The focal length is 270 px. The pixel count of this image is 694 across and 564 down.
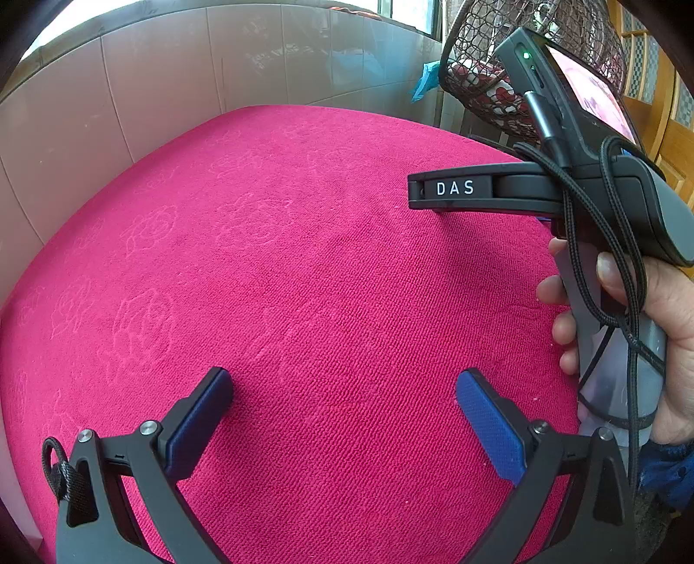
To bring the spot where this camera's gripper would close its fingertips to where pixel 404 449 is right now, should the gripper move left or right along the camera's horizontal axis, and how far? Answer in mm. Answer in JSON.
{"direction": "right", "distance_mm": 23}

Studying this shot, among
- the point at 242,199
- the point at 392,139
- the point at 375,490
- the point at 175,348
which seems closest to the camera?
the point at 375,490

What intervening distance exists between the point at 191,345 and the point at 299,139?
22.9cm

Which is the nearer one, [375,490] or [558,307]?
[375,490]

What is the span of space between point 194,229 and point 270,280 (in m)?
0.079

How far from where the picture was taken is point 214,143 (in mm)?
258

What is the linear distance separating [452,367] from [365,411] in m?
0.041

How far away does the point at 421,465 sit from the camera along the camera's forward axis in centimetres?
8.1

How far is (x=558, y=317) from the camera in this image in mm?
100

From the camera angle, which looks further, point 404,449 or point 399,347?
point 399,347

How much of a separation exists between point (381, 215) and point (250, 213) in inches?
3.38

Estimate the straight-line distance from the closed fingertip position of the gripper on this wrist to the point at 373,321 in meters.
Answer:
0.028

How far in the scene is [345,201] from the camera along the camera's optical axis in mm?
173

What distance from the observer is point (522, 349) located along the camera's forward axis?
0.108 meters

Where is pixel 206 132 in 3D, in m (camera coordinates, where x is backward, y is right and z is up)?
(-0.294, -0.195, 0.227)

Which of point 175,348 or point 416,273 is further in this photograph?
point 416,273

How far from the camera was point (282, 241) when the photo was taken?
14.9cm

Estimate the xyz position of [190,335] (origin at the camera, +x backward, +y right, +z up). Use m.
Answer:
(-0.113, -0.074, -0.021)

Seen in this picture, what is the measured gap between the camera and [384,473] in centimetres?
8.0

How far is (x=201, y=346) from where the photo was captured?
110mm

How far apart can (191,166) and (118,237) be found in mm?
110

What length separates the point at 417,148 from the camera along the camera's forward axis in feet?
0.769

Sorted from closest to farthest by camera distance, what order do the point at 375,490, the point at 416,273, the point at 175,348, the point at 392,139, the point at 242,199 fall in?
the point at 375,490, the point at 175,348, the point at 416,273, the point at 242,199, the point at 392,139

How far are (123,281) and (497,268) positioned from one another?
0.234 m

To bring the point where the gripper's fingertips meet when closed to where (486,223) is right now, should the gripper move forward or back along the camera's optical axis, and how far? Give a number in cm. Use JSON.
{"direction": "forward", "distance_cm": 3.2}

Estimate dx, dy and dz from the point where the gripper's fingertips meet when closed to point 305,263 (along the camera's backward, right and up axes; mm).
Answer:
(-9, -20, 50)

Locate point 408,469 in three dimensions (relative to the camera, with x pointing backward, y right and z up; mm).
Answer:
(-80, 24, -65)
